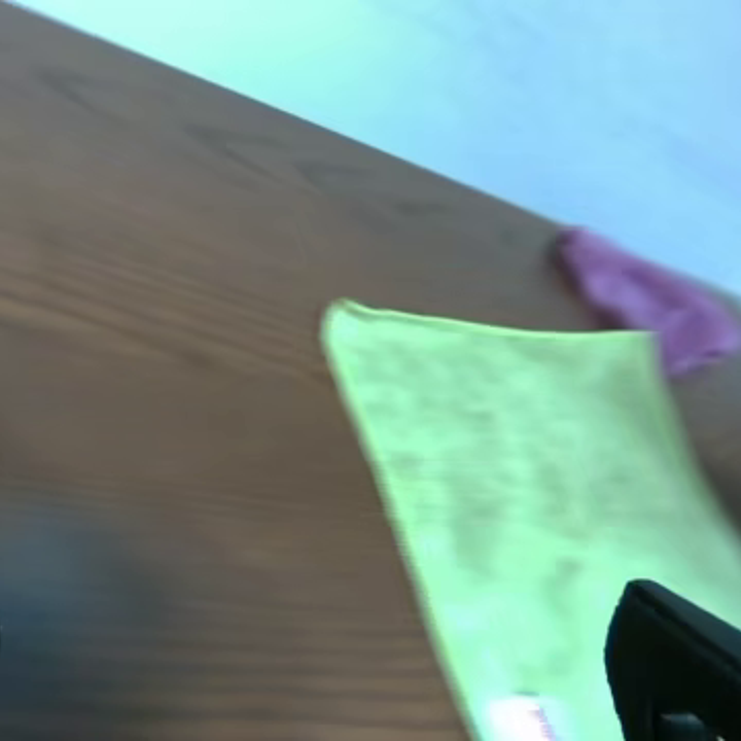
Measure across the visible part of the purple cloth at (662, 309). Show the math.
Real size ≈ 19.3 cm
Endpoints: (574, 229), (717, 358)
Size in the image = √((717 − 574)² + (358 − 229)²) = 193 px
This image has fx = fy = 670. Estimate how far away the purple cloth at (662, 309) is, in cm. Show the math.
Depth = focal length × real size ÷ size in the image = 670 × 19.3 ÷ 193 = 67.0 cm
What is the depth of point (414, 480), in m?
0.360
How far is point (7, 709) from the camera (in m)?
0.201
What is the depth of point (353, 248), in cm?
50.4
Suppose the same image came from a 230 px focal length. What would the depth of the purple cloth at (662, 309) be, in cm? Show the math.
Depth = focal length × real size ÷ size in the image = 230 × 19.3 ÷ 193 = 23.0 cm
